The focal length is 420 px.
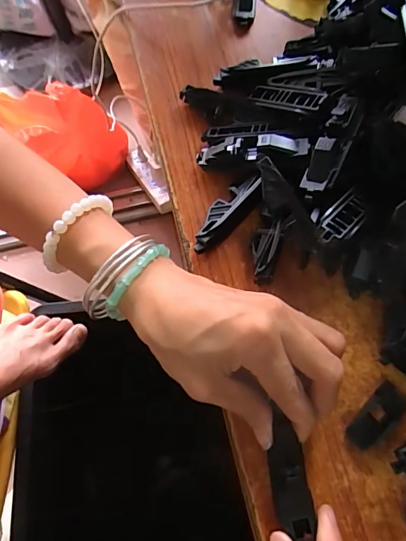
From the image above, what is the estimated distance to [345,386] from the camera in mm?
262

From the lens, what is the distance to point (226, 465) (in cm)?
69.9

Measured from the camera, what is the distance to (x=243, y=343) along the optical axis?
207mm

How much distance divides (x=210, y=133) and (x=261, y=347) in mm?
167

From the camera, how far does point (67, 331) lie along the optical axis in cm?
50.9

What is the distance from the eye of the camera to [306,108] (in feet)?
0.92

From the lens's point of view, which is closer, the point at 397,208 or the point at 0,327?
the point at 397,208

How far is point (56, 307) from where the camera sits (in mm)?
566

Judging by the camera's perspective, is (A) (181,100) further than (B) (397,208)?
Yes

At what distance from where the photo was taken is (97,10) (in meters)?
0.79

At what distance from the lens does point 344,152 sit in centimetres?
26.3

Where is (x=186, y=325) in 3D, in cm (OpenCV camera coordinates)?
(-0.8, 2.8, 21.7)

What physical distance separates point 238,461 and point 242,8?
341 mm

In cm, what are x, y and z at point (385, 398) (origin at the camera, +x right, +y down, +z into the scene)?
(11.0, 7.7, 25.8)

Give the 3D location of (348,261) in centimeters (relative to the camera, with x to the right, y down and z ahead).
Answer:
(9.5, -0.6, 27.6)

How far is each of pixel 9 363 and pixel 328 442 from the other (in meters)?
0.34

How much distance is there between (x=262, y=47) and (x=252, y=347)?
0.28 meters

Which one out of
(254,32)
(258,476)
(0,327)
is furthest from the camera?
(0,327)

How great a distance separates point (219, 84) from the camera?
0.33m

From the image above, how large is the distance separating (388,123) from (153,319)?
0.19m

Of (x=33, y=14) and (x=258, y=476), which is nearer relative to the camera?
(x=258, y=476)

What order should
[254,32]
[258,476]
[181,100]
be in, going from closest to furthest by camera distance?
[258,476]
[181,100]
[254,32]

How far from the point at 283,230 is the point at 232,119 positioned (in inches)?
4.01
